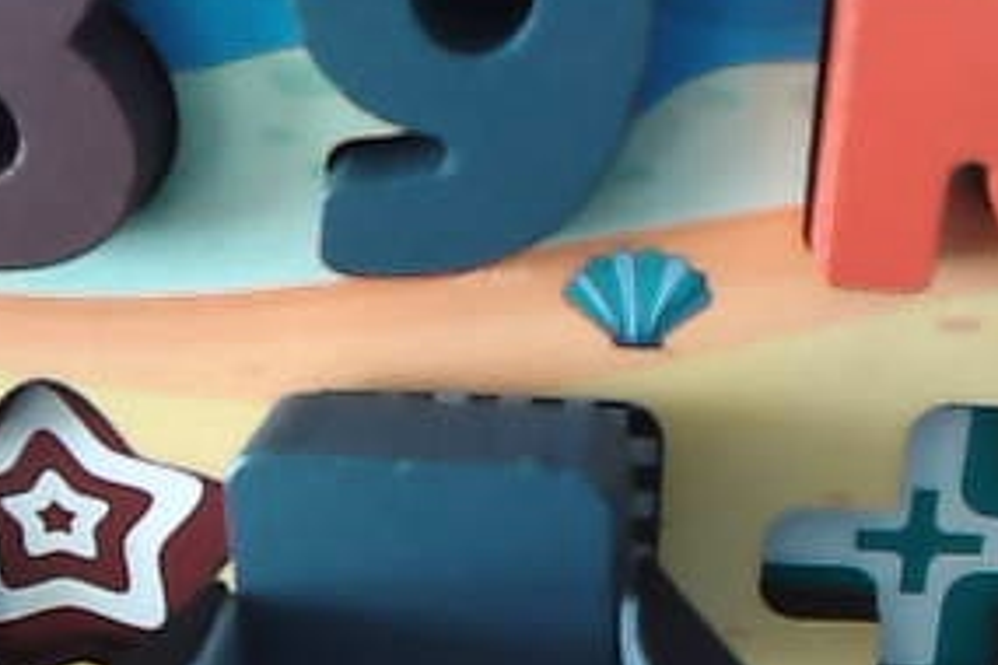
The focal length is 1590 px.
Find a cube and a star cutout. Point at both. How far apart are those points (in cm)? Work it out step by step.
Cube: at (439, 600), depth ≈ 12.0 cm
Star cutout: at (54, 519), depth ≈ 15.4 cm
Difference in the image plane ≈ 3.9 cm
Depth difference = 15.4 - 12.0 = 3.4 cm
Distance = √(difference in the image plane² + depth difference²) = √(3.9² + 3.4²) = 5.2 cm
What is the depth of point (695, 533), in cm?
14.6
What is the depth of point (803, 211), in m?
0.13
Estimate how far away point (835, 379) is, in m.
0.14
